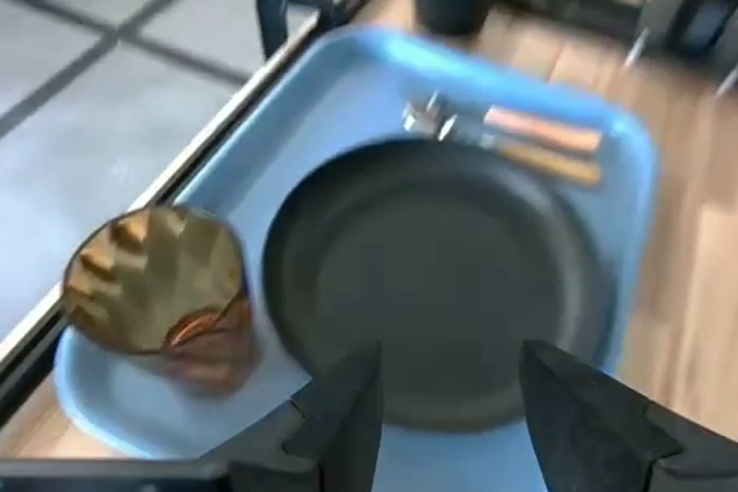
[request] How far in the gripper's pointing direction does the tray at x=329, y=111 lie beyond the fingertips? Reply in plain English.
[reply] For the fingertips to be even with the tray, the arm must advance 40.7 centimetres.
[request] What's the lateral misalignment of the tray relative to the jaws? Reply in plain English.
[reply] With respect to the gripper tips, the lateral displacement of the tray is 9.3 centimetres to the left.
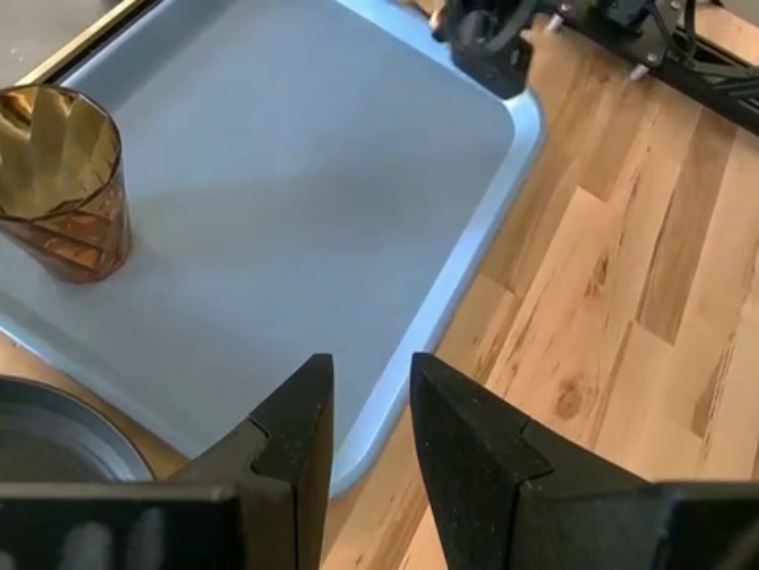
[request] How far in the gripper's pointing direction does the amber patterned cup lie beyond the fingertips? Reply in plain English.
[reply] For the fingertips to be even with the amber patterned cup, the arm must advance 22.4 centimetres.
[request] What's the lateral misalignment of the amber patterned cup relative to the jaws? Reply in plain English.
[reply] With respect to the gripper tips, the lateral displacement of the amber patterned cup is 19.4 centimetres to the left.
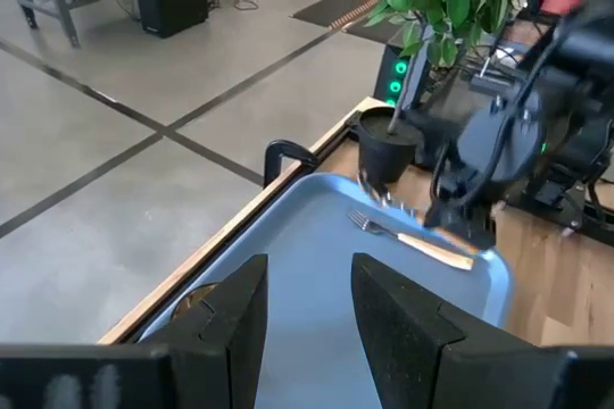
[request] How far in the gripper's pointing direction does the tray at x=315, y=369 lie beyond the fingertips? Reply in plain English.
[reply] For the fingertips to be even with the tray, the arm must advance 24.4 centimetres.
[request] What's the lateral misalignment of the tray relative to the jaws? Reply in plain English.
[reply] With respect to the gripper tips, the lateral displacement of the tray is 2.9 centimetres to the right.
